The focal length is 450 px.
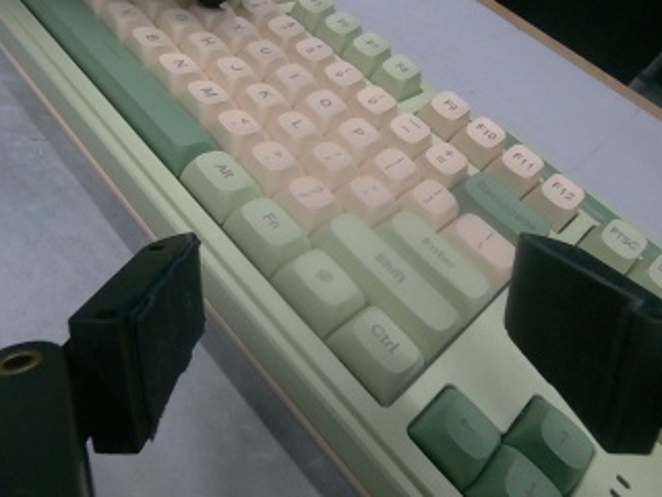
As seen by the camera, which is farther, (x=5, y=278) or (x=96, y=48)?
(x=96, y=48)

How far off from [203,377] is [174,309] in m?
0.056

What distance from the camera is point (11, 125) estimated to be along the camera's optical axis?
16.3cm

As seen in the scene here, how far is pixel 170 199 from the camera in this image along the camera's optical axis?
0.451ft

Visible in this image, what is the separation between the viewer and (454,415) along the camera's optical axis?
0.111m

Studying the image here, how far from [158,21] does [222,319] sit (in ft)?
0.435

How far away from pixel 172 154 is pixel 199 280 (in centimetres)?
6.7

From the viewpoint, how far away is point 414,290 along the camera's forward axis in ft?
0.430

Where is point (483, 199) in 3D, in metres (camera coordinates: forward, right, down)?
(0.162, 0.054, -0.017)

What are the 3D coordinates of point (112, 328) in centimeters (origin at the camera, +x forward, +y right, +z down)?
(6.2, -3.1, 1.1)

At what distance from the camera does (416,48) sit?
0.309m

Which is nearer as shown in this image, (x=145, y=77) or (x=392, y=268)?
(x=392, y=268)

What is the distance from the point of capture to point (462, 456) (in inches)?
4.21

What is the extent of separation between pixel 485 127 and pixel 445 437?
128 mm

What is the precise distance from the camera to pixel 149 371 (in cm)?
6.9

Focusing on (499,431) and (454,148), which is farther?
(454,148)

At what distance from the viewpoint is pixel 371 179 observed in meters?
0.156

